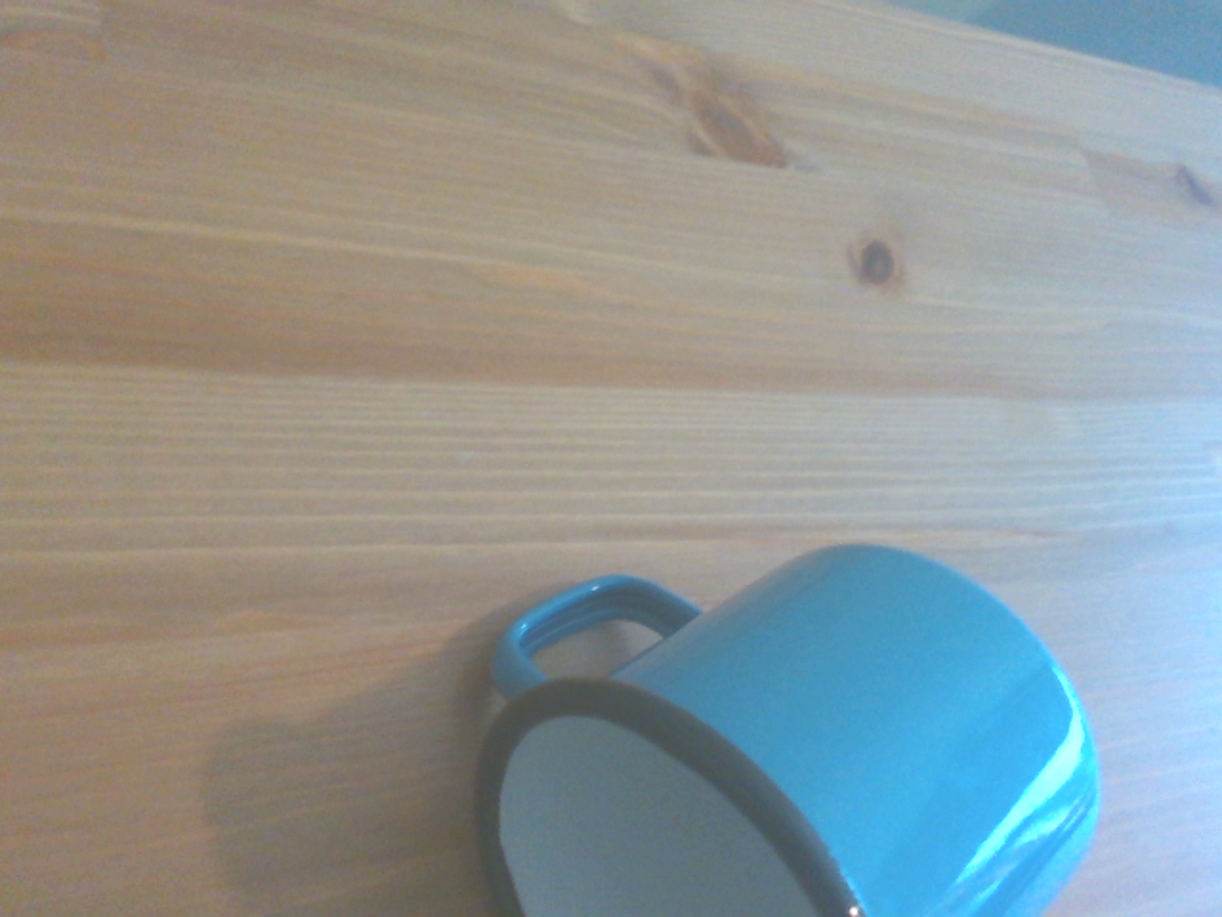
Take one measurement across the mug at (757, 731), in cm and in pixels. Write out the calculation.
Real span ~ 10.7 cm
Edges: (489, 731), (1089, 731)
Apparent span = 1089 - 489 = 600 px
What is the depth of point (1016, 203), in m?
0.409
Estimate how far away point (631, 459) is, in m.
0.285
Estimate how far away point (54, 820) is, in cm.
19.8
